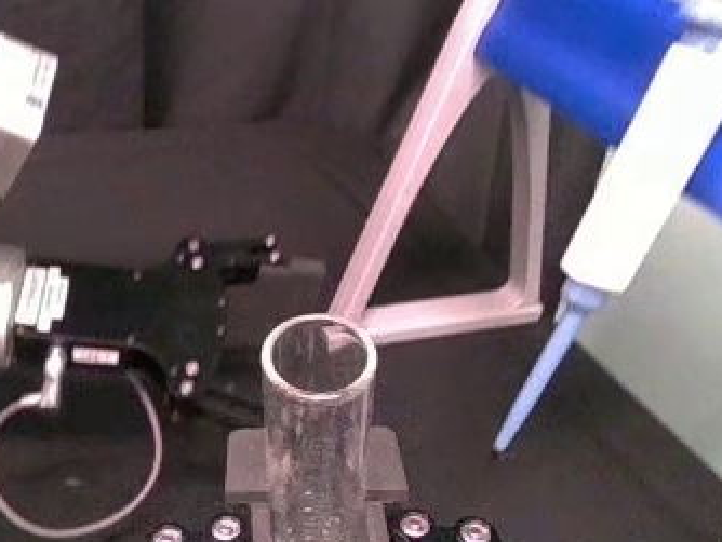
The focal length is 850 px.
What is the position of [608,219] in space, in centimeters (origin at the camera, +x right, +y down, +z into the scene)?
(10.0, -2.2, 36.5)

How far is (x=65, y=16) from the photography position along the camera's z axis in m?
0.70

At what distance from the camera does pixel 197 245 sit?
42.7cm

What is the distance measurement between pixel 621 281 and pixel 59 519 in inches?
11.52

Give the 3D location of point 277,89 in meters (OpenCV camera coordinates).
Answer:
(-0.085, -0.184, 0.850)

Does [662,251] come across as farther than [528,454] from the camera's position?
Yes

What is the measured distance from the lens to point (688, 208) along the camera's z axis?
0.90 m

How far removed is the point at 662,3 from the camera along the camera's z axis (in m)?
0.39

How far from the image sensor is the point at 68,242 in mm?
637

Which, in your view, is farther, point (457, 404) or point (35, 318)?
point (457, 404)

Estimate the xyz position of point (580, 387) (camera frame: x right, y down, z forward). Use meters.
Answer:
(0.142, 0.076, 0.595)

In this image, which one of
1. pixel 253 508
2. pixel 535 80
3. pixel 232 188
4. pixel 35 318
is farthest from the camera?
pixel 232 188

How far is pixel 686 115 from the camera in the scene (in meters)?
0.34

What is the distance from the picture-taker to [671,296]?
3.088 ft

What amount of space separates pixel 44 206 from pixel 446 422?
0.37 m

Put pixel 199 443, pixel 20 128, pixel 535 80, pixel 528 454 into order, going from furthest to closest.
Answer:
pixel 528 454, pixel 199 443, pixel 535 80, pixel 20 128

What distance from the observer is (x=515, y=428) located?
1.404ft

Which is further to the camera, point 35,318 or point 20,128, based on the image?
point 35,318

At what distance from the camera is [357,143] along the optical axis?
2.798ft

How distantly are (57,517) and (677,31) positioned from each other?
373mm

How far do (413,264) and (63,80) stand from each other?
356 millimetres

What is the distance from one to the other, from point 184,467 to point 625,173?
27.6 cm

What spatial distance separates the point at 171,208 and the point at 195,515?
326mm
